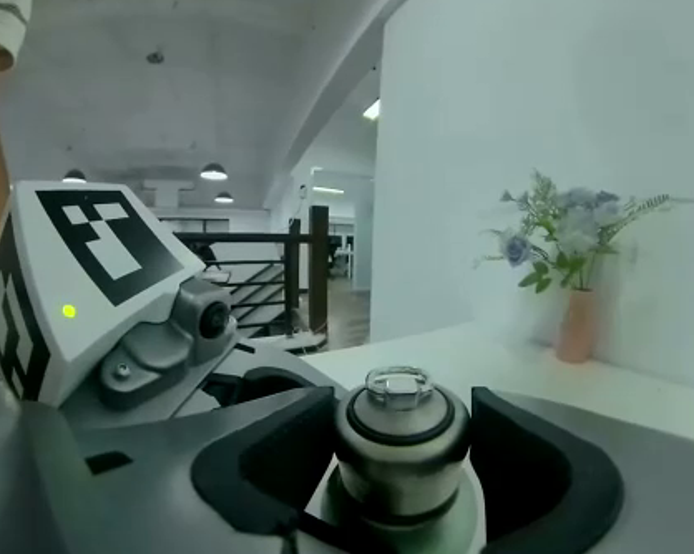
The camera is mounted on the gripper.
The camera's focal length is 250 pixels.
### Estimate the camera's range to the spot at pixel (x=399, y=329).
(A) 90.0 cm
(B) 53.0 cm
(A)

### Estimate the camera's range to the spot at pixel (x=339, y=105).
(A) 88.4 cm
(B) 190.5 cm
(B)

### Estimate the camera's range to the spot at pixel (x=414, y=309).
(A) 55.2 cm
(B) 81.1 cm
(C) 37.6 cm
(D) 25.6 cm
(B)

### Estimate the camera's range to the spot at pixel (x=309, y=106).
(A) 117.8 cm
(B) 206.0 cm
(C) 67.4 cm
(B)

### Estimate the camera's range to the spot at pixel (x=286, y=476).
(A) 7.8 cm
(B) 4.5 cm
(A)

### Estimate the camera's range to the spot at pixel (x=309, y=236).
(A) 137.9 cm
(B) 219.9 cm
(B)

